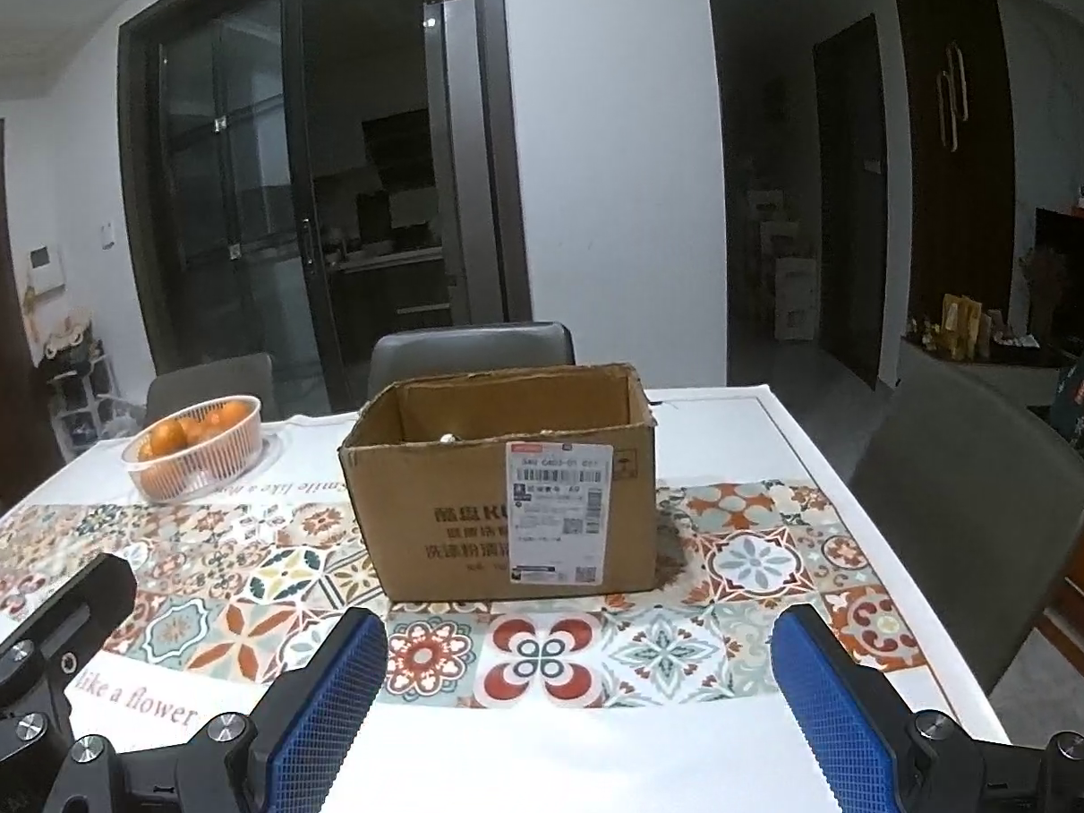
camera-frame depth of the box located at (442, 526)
40.7 centimetres.

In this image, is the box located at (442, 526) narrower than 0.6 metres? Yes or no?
Yes.

